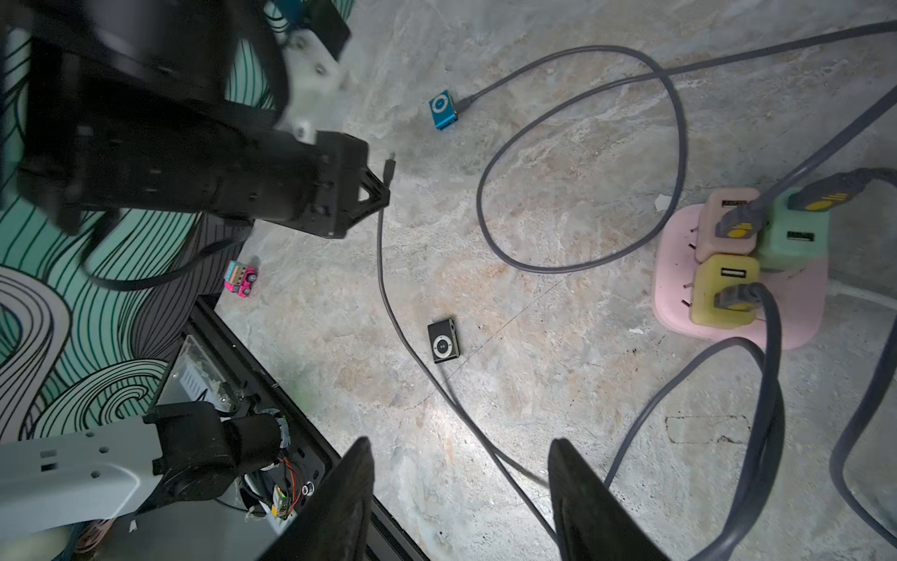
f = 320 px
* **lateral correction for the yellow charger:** right
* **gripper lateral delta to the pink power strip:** right 9 inches
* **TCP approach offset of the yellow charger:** 5 inches
